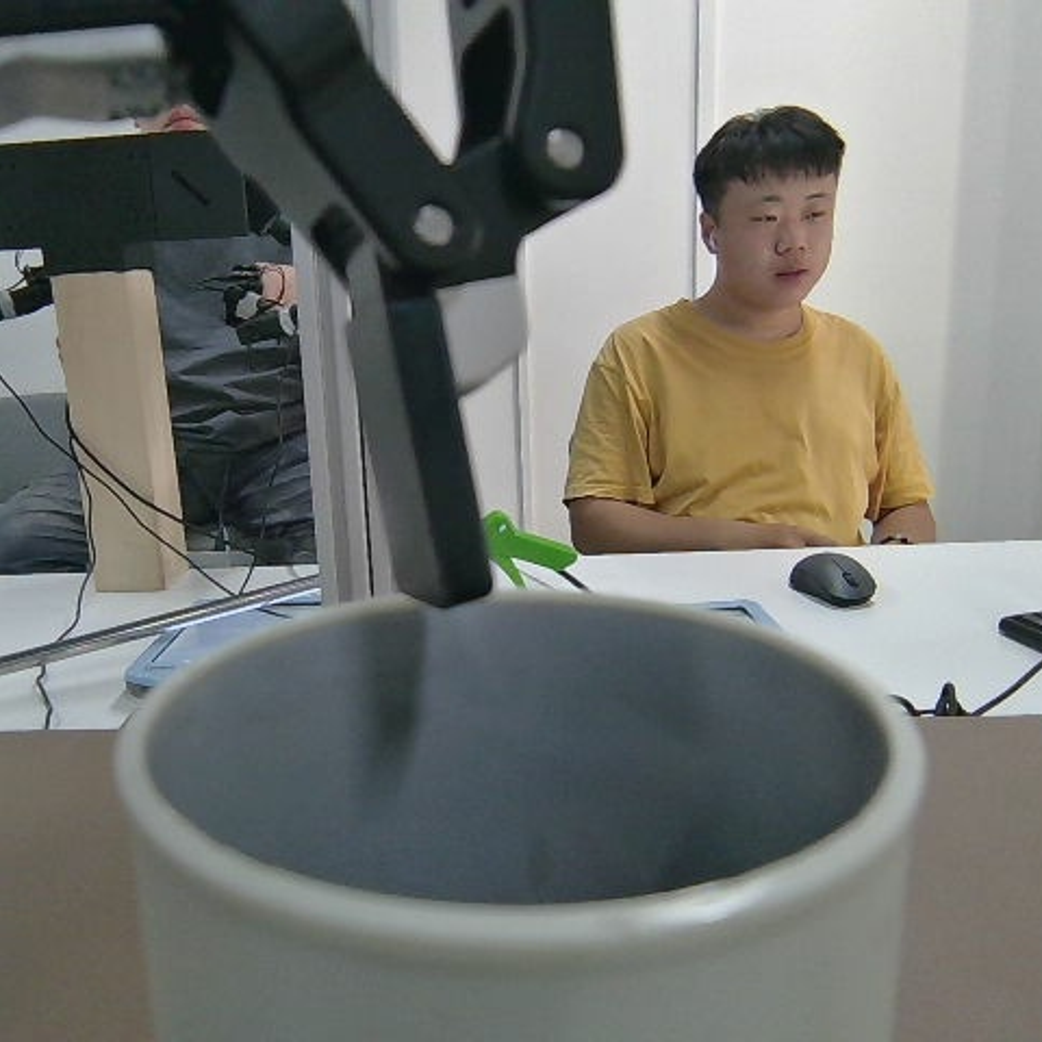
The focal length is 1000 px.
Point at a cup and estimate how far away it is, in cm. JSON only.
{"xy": [509, 815], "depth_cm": 15.0}
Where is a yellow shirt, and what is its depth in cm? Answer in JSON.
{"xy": [706, 422], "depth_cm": 156.0}
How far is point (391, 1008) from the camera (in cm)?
8.3
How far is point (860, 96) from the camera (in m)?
2.281
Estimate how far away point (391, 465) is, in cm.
14.1
